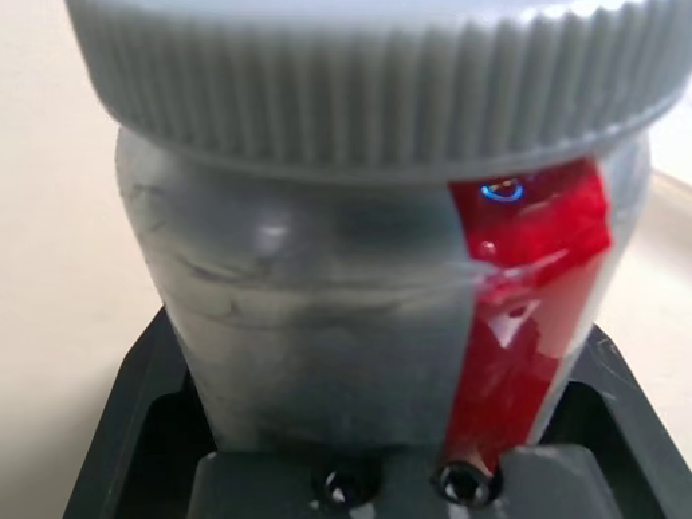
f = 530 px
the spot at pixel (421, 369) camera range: 6 cm.
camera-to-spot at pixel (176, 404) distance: 8 cm.
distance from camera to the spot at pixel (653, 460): 7 cm.
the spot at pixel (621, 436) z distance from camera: 7 cm.
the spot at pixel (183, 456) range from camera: 8 cm.
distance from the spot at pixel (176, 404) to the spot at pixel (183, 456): 1 cm.
